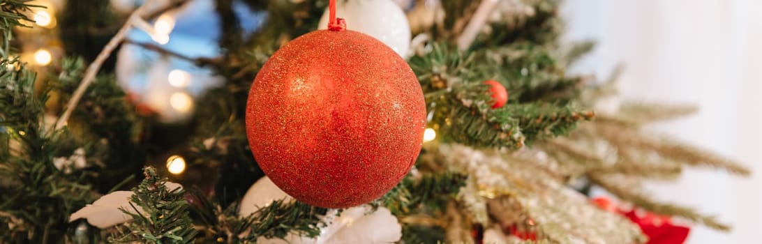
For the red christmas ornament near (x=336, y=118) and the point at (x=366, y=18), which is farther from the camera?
The point at (x=366, y=18) lies farther out.
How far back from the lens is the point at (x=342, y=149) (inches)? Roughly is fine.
Maybe 10 inches.
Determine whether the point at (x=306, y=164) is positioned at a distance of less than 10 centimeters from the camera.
no
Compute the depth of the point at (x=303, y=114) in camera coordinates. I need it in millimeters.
The depth is 244 millimeters.
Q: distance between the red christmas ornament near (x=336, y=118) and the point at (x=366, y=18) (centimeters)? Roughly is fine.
Just about 10 centimeters.
